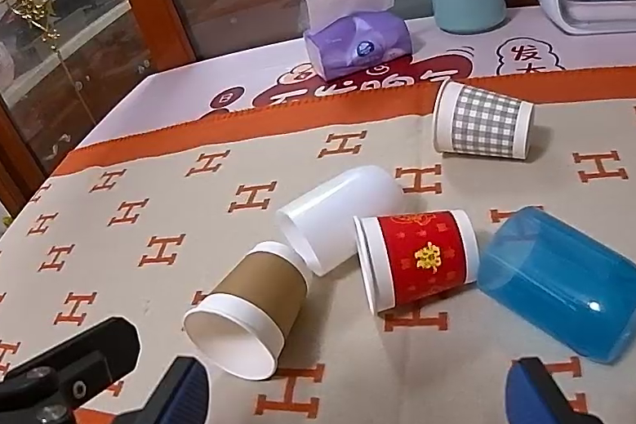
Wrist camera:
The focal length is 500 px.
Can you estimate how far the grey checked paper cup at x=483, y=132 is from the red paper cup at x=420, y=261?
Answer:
16.6 cm.
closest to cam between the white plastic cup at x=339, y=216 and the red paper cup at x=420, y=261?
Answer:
The red paper cup.
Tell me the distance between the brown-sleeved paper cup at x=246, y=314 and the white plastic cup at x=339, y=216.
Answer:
10.9 cm.
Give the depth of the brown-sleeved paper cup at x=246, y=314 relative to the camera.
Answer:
31.0 cm.
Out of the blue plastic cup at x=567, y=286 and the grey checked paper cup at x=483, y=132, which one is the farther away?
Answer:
The grey checked paper cup.
